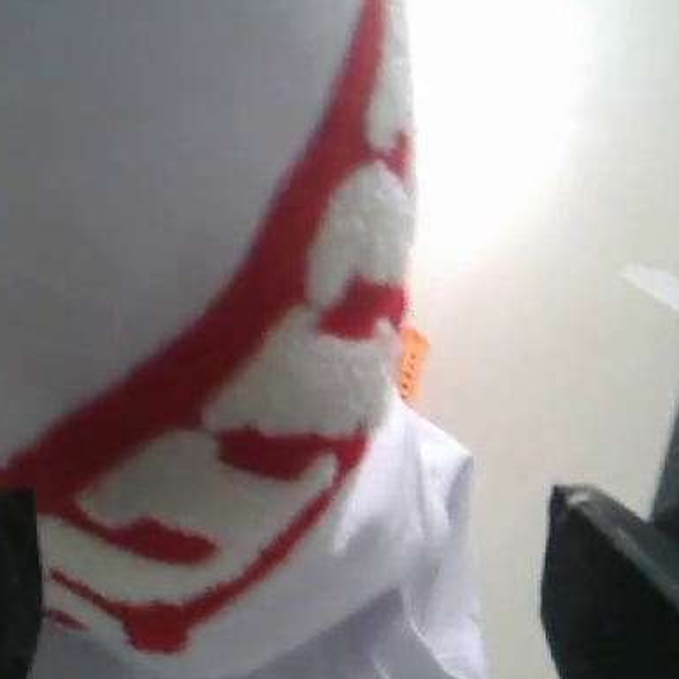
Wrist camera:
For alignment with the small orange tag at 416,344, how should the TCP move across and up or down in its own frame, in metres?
right: 0.051, down: 0.061
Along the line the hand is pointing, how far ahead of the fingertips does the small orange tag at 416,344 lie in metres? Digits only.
0.224
